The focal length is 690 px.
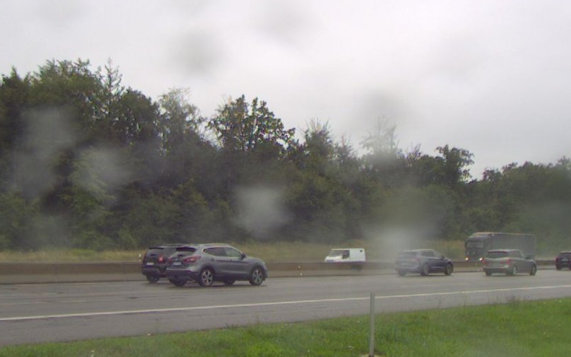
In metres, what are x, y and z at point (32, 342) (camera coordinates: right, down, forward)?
(-2.90, 1.79, 7.53)

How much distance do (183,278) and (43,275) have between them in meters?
7.12

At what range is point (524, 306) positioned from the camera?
14992 mm

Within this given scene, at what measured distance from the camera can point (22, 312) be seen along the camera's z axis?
11.3 m

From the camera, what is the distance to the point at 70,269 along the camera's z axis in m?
29.0

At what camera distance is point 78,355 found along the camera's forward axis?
7.43 meters

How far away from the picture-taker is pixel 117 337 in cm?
827

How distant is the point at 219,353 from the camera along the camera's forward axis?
839 centimetres

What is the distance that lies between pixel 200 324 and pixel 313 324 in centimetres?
185

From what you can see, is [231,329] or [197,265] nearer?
[231,329]

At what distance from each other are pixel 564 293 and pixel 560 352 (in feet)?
29.9

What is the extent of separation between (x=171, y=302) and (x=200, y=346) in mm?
5955

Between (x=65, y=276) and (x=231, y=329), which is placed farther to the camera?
(x=65, y=276)

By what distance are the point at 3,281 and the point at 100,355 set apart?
21274 millimetres

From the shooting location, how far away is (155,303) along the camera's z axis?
537 inches

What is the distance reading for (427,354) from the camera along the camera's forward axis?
9.54 meters

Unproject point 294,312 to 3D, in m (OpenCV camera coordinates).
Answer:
(0.14, 2.13, 11.42)

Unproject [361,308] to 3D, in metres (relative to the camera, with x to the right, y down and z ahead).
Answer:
(1.33, 2.25, 12.60)

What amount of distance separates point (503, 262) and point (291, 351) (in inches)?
1457

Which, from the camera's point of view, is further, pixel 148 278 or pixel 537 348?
pixel 148 278

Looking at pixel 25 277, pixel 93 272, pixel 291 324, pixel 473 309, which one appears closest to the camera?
pixel 291 324

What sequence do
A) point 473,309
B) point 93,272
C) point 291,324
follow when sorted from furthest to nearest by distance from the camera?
1. point 93,272
2. point 473,309
3. point 291,324

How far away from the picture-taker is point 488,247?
43.8 m
